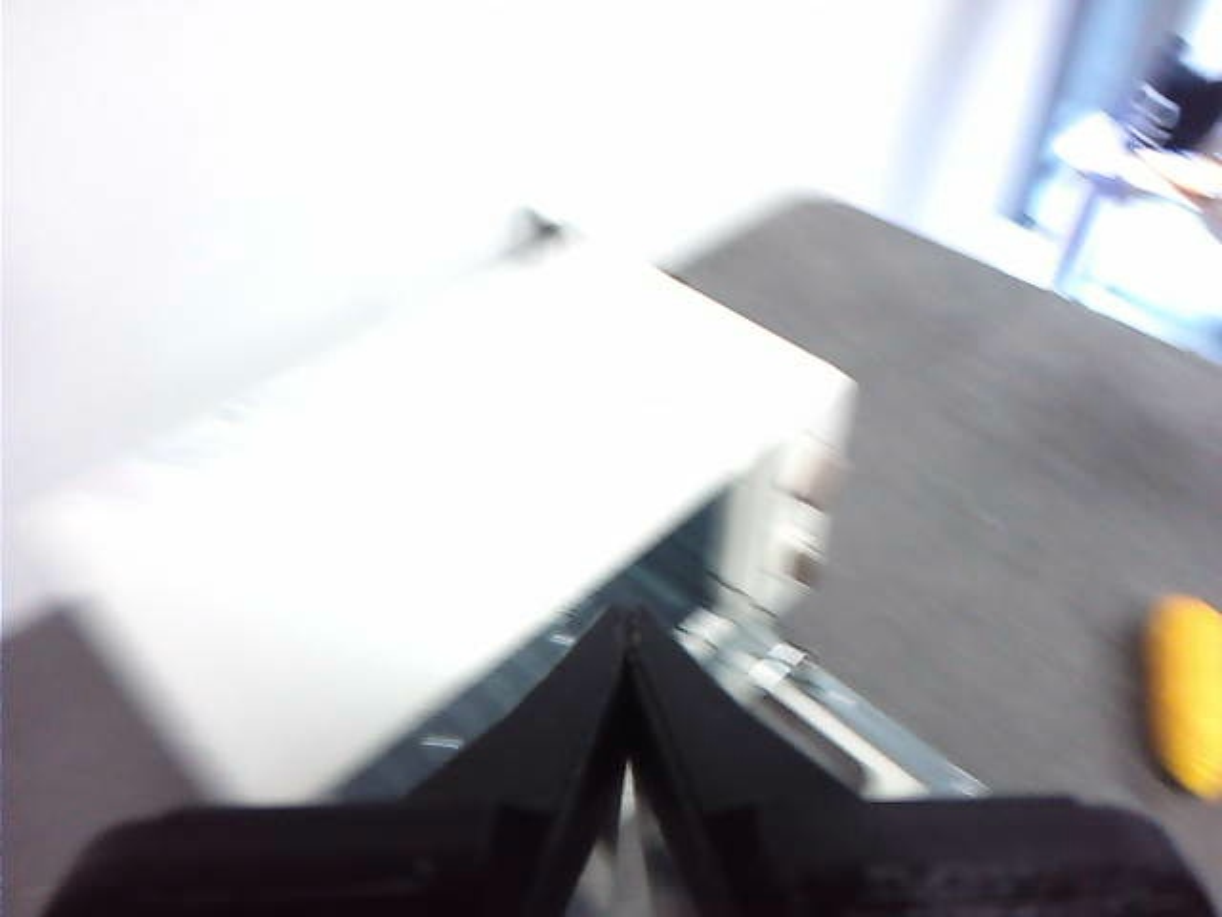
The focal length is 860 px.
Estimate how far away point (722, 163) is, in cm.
91.7
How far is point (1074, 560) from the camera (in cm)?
64.4
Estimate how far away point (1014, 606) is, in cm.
61.6
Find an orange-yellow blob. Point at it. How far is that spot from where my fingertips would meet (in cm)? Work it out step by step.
Where the fingertips would meet: at (632, 668), depth ≈ 12.3 cm
Orange-yellow blob: at (1188, 690), depth ≈ 53.1 cm
Forward = object depth − fingertip depth = 53.1 − 12.3 = 40.8 cm
Right of the fingertips ≈ 34.3 cm
Down from the fingertips ≈ 11.1 cm
Distance = √(forward² + right² + down²) = √(40.8² + 34.3² + 11.1²) = 54.4 cm
